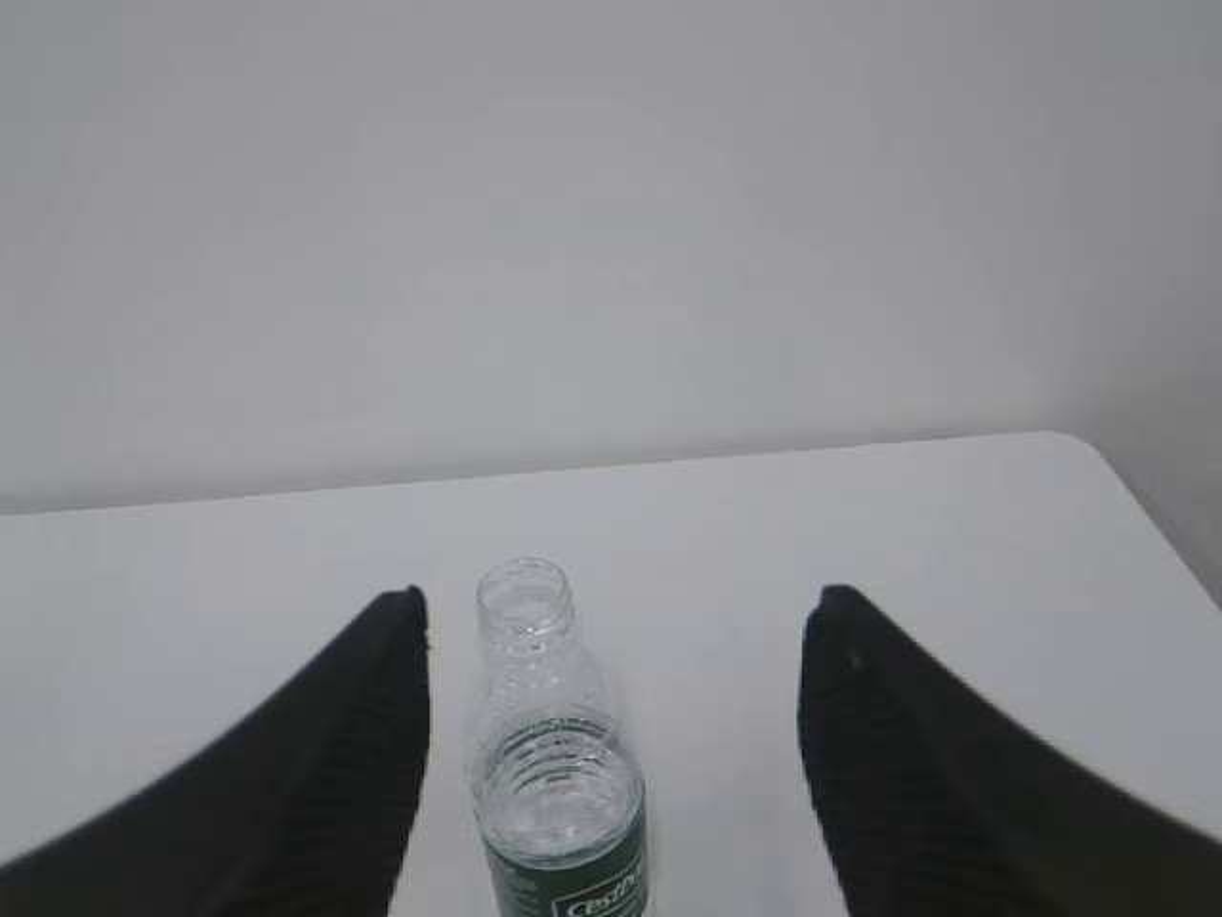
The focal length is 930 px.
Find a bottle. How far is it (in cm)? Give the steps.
Location: (548, 765)
Edge pixels: (478, 737), (625, 737)
Size in pixels = 625 − 478 = 147 px
Real size ≈ 4.9 cm
Distance from the camera = focal length × real size ÷ size in pixels = 930 × 4.9 ÷ 147 = 31.0 cm
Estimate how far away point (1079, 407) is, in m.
0.601
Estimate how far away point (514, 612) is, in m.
0.280
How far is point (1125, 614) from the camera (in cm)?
46.9
